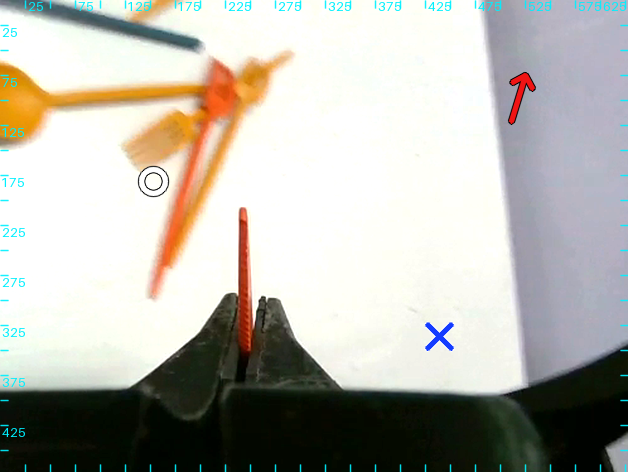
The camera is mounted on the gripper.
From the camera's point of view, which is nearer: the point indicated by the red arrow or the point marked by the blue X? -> point marked by the blue X
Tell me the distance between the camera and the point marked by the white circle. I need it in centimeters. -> 31.4
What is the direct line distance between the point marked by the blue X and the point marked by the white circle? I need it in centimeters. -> 34.3
